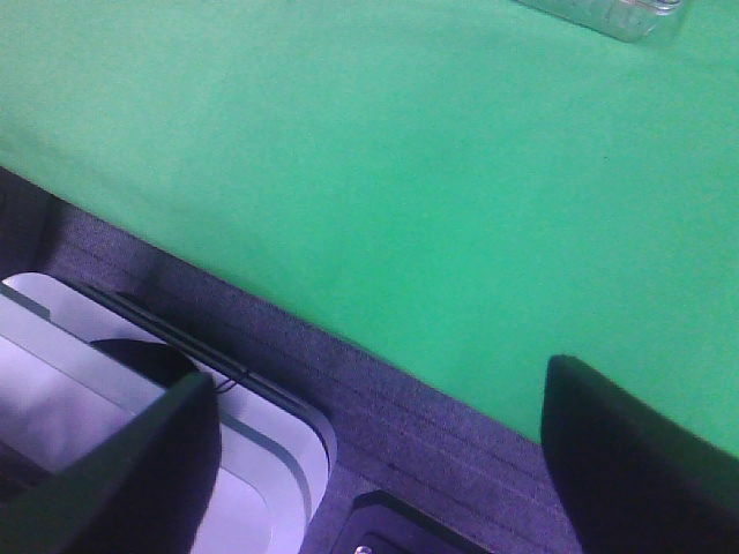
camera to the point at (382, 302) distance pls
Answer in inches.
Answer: I'd estimate 13.1 inches.
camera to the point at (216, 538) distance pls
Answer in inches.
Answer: I'd estimate 19.3 inches.
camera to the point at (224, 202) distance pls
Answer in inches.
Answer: I'd estimate 13.7 inches.
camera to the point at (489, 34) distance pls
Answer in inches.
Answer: I'd estimate 13.9 inches.
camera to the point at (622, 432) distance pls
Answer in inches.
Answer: I'd estimate 3.5 inches.
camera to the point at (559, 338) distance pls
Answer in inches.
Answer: I'd estimate 12.8 inches.
